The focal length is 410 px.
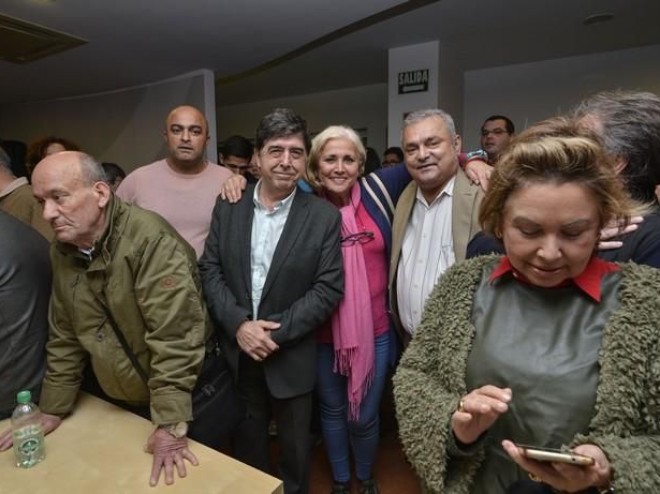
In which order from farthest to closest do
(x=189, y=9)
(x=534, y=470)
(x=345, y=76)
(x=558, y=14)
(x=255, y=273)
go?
1. (x=345, y=76)
2. (x=558, y=14)
3. (x=189, y=9)
4. (x=255, y=273)
5. (x=534, y=470)

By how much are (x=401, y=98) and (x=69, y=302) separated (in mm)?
4931

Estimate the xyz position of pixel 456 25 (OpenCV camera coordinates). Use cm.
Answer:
(140, -247, 463)

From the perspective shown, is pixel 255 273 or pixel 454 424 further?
pixel 255 273

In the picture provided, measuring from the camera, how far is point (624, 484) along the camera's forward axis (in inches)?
28.5

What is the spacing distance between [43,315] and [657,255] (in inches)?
72.3

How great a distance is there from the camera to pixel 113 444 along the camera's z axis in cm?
122

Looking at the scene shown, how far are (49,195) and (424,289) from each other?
140 cm

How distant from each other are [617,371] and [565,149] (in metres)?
0.43

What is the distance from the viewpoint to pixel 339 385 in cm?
190

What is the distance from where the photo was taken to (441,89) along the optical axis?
5.36 m

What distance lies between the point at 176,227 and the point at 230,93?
21.7 ft

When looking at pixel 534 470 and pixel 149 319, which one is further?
pixel 149 319

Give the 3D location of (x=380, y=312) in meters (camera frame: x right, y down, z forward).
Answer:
(0.23, 0.30, 1.92)

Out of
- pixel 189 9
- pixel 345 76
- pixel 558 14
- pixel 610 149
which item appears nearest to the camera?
pixel 610 149

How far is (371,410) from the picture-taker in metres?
1.91

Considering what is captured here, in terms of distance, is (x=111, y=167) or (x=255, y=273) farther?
(x=111, y=167)

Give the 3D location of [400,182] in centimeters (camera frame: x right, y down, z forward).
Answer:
(35, -32, 206)

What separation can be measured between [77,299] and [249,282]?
0.60 m

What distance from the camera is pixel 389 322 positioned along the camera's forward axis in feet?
6.49

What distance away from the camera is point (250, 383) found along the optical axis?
1.72 meters

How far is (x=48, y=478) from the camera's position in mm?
1078

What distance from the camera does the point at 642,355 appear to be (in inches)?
30.7
